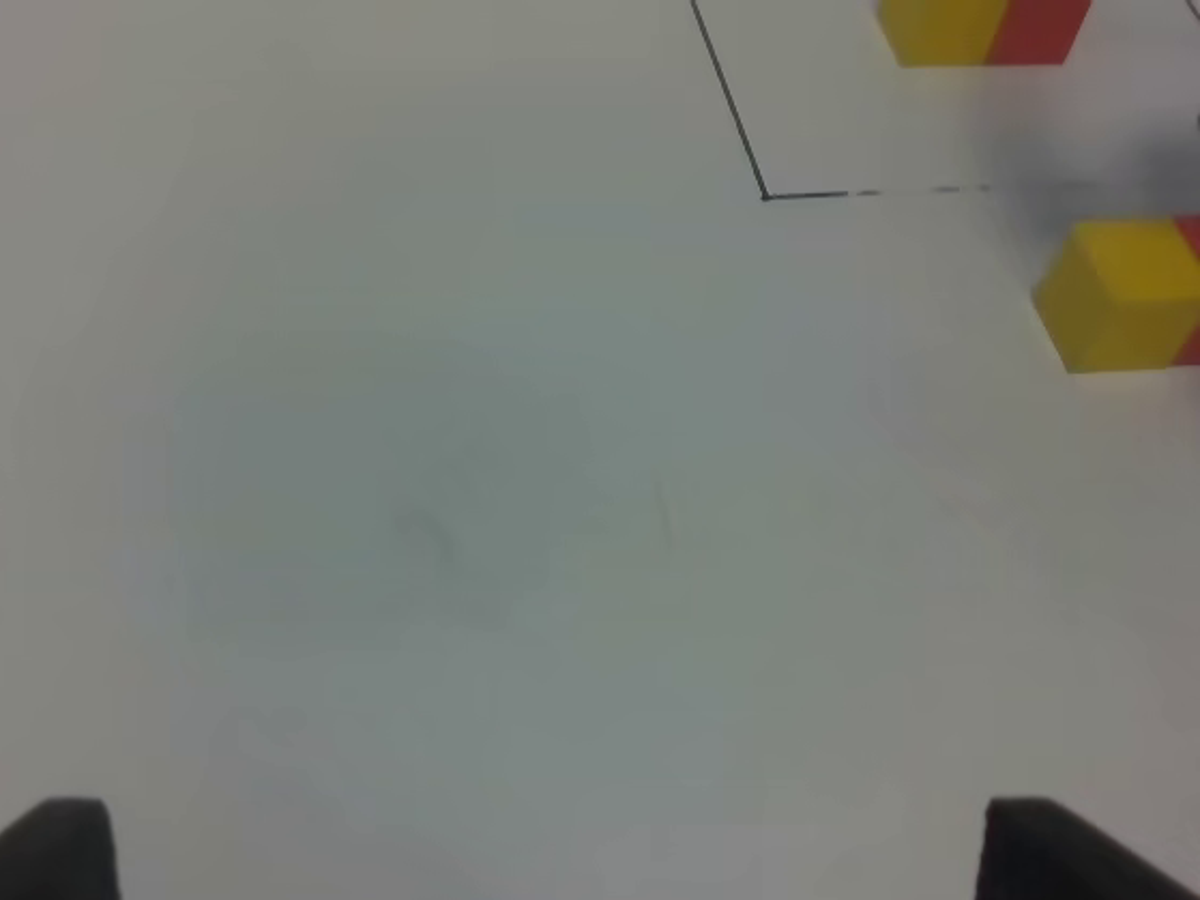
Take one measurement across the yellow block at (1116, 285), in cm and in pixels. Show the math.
True span ≈ 5.4 cm
Opposite edges: (1114, 219), (1119, 369)
Span in pixels = √((1119 − 1114)² + (369 − 219)²) = 150 px
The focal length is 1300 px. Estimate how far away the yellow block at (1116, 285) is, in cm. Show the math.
Depth = focal length × true span / span in pixels = 1300 × 5.4 / 150 = 46.8 cm
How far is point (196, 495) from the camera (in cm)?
44.4
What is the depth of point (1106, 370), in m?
0.486
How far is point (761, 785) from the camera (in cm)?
38.9
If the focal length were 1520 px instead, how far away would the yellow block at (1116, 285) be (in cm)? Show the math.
Depth = focal length × true span / span in pixels = 1520 × 5.4 / 150 = 54.7 cm
